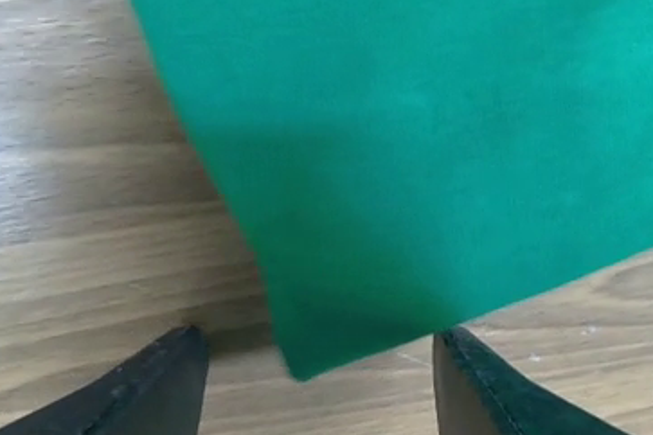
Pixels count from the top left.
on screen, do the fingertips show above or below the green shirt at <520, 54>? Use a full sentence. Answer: In the shot, the fingertips are below the green shirt at <520, 54>.
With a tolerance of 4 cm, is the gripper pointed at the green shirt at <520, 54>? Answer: No
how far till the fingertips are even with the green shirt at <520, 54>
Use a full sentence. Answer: Only counting the approach direction, the green shirt at <520, 54> is forward of the fingertip plane by 1.4 in.
